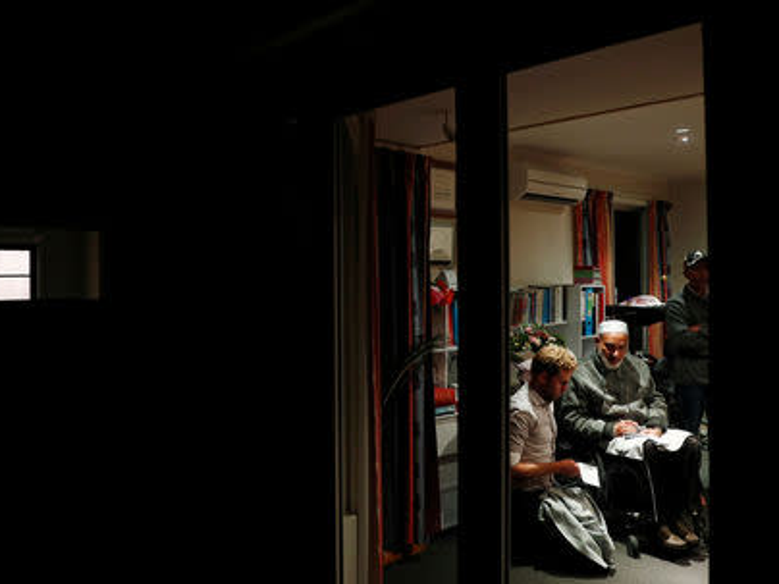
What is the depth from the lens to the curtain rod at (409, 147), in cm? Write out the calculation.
Edges: (375, 145), (453, 147)
Physical size parallel to the image plane ~ 31.9 cm
Size in the image = sqrt((453 - 375)**2 + (147 - 145)**2) = 78 px
Focal length ~ 650 px
Depth = focal length * physical size / size in the image = 650 * 31.9 / 78 = 265.8 cm
